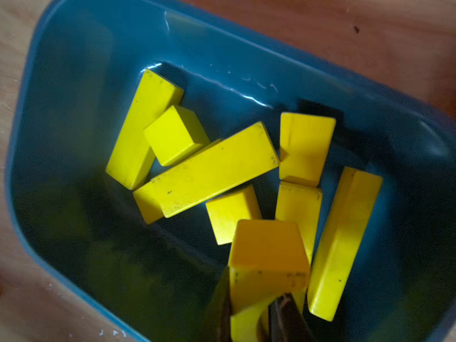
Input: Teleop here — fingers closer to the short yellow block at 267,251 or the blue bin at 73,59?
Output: short yellow block
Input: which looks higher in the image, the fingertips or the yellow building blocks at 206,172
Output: the yellow building blocks at 206,172
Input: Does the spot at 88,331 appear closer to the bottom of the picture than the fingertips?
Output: yes
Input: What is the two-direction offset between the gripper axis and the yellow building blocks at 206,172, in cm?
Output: 3.3 left / 2.6 up
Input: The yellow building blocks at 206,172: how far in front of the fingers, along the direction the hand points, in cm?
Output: 5.5
